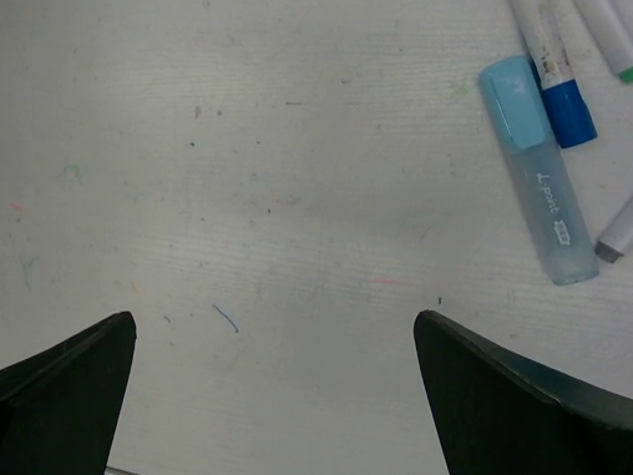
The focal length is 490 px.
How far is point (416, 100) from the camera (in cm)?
26.7
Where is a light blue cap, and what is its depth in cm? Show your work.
Pixel: (510, 89)
Endpoints: (500, 61), (529, 147)
Apparent size = √((529 − 500)² + (147 − 61)²) = 91 px
True size ≈ 4.5 cm
Distance from the camera = focal length × true size ÷ apparent size = 490 × 4.5 ÷ 91 = 24.2 cm
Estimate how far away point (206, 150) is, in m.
0.311
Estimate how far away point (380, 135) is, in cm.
27.6
